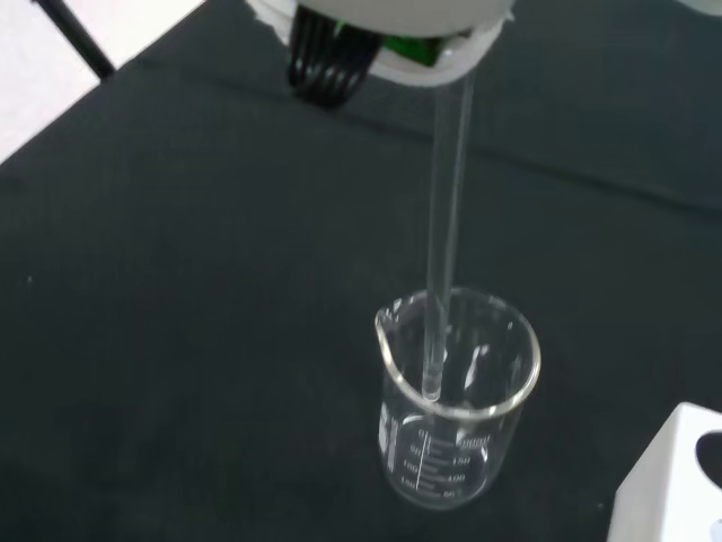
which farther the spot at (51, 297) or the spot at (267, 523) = The spot at (51, 297)
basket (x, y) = Not in frame
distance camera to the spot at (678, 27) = 0.679 meters
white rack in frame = Yes
